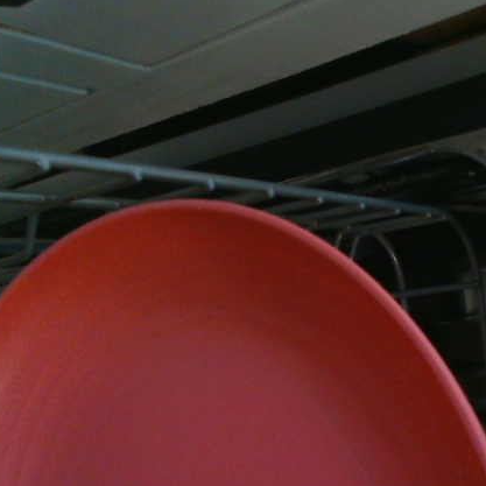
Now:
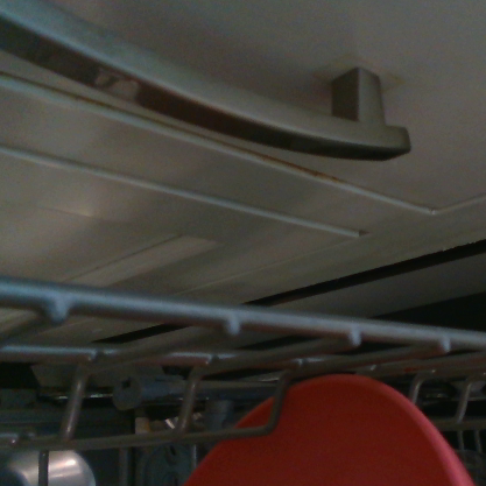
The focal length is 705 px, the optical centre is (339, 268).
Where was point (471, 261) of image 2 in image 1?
[220, 123]
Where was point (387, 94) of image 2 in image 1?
out of view
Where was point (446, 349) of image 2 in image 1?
[43, 167]
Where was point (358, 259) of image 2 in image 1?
[106, 120]
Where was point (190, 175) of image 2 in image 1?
out of view
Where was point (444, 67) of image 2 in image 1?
out of view
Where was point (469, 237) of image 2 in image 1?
[204, 97]
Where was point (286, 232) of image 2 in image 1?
[9, 89]
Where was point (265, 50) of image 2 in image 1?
out of view
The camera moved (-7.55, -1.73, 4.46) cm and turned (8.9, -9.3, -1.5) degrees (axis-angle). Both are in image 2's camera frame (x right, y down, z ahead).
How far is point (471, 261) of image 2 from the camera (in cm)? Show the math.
Same point in image 1: (220, 123)
Lens distortion: small
With the camera's turn undone = (220, 123) rotated by (-8.9, 9.3, 1.5) degrees = (339, 234)
Parallax in x = 339 − 471 = -132 px
Pixels from centre = 339 − 339 = 0 px
Depth = (focal length × move right − pixels from centre × move ahead) ÷ parallax = (705 × (-7.55) − 0 × 4.46) ÷ (-132) = (-5322.75 − 0) ÷ (-132) = -5322.75 ÷ (-132) = 40.3 cm
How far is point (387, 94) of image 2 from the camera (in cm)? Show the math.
Same point in image 1: out of view, so can't triangulate
Estimated depth ≈ 20.9 cm
